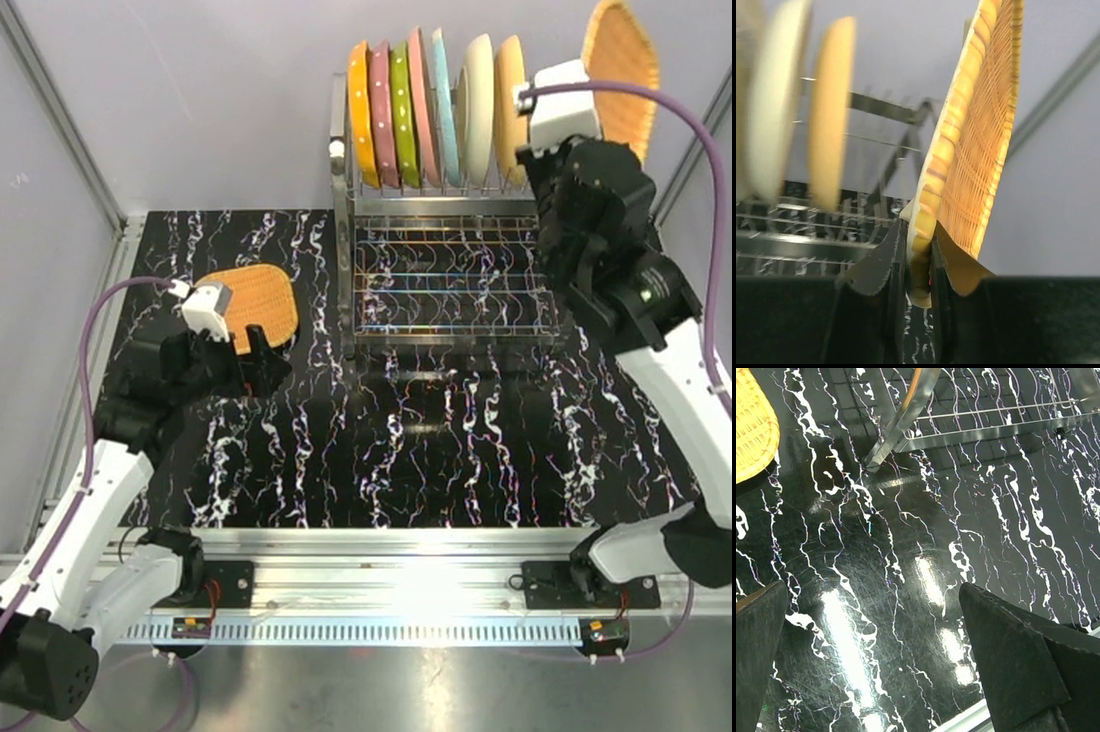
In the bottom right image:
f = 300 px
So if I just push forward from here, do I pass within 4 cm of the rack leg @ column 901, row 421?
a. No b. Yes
b
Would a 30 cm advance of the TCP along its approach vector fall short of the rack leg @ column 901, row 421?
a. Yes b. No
b
